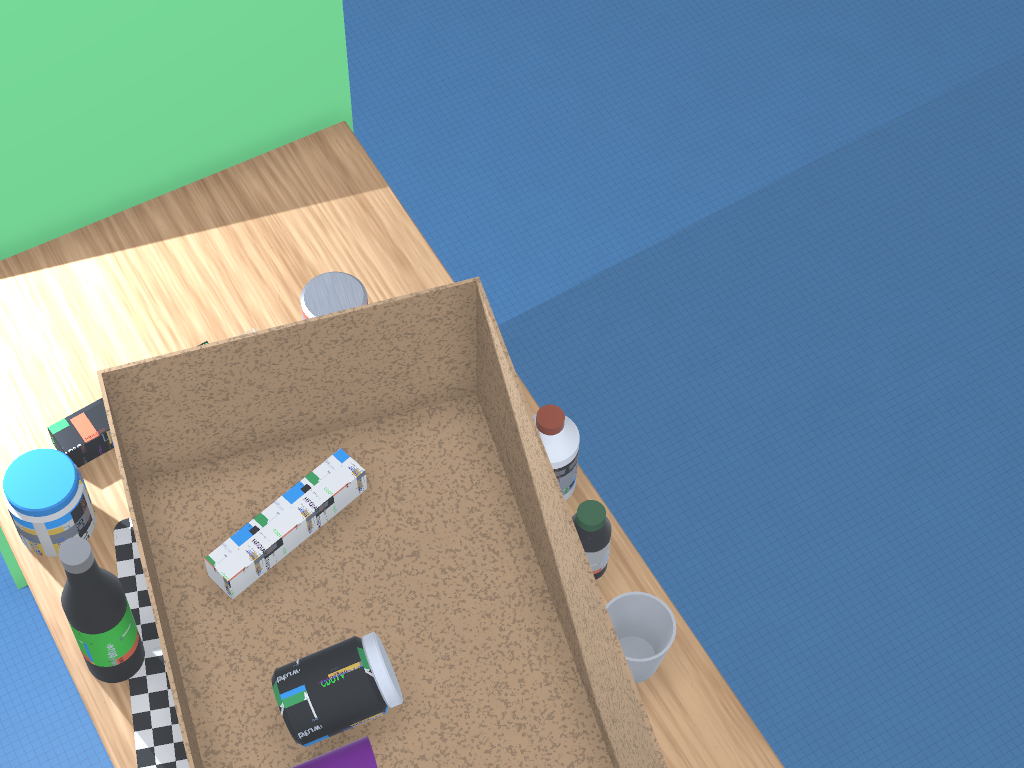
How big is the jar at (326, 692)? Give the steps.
Actual size: about 11.5 cm
Endpoints: (281, 711), (391, 666)
Size in pixels = sqrt((391 - 281)^2 + (711 - 666)^2) = 119 px
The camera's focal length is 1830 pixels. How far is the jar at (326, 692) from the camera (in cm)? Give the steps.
Depth = focal length * actual size / size in pixels = 1830 * 11.5 / 119 = 176.8 cm
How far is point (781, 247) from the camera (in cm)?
311.8
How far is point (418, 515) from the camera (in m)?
1.989
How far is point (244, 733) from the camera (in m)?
1.847
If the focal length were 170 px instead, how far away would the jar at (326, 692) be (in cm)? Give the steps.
Depth = focal length * actual size / size in pixels = 170 * 11.5 / 119 = 16.4 cm
